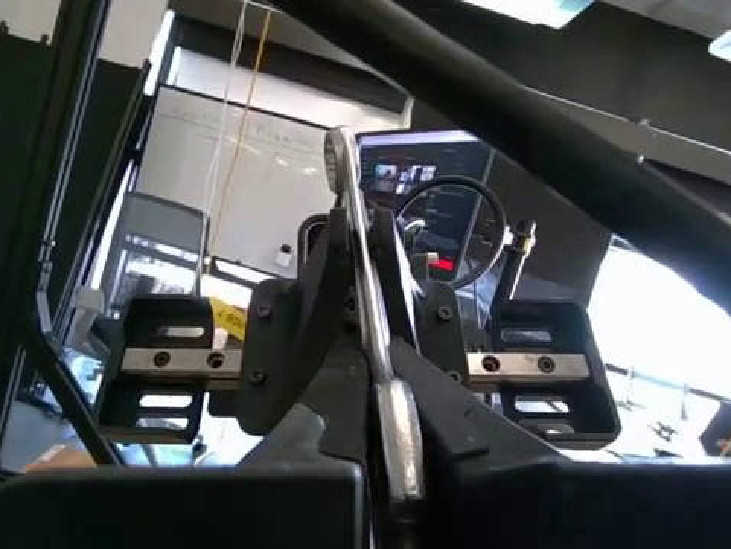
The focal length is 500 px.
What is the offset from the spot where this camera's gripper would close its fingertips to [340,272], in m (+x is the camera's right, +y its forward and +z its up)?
(-0.009, 0.025, 0.020)

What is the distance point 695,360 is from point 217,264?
297.9 centimetres

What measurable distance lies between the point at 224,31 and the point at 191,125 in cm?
65.8

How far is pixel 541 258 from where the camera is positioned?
3.255 meters

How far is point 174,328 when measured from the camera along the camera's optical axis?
0.192m

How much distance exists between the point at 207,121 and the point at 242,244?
76.9cm

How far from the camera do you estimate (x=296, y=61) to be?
304.9 centimetres

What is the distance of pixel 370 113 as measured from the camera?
10.204 feet

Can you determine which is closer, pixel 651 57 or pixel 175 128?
pixel 175 128

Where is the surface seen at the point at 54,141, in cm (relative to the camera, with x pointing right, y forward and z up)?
(-32.2, 48.5, 13.8)

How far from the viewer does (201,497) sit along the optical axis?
35 mm

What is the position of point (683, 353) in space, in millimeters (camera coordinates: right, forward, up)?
(1957, 3192, -487)

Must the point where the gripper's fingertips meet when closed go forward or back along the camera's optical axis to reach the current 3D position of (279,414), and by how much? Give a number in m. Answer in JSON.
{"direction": "forward", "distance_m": 0.044}

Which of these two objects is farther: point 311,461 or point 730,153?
point 730,153

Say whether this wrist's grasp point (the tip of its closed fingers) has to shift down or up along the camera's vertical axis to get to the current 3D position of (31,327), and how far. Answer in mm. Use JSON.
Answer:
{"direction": "down", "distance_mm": 36}

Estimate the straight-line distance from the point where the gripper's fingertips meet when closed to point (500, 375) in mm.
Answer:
87

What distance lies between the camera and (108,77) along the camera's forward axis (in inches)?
101.54

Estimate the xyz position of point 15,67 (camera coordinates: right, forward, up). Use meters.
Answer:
(-1.795, 2.391, 1.061)

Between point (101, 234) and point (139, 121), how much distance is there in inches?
28.84

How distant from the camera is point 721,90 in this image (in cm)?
342.6

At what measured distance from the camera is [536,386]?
18.5 centimetres

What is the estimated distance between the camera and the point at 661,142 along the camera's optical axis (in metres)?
3.356

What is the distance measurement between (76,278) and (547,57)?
122.14 inches

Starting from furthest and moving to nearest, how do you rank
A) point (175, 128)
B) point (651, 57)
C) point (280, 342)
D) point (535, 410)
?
point (651, 57), point (175, 128), point (535, 410), point (280, 342)

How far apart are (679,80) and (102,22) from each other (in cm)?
386.0

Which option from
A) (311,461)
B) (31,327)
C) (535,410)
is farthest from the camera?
(31,327)
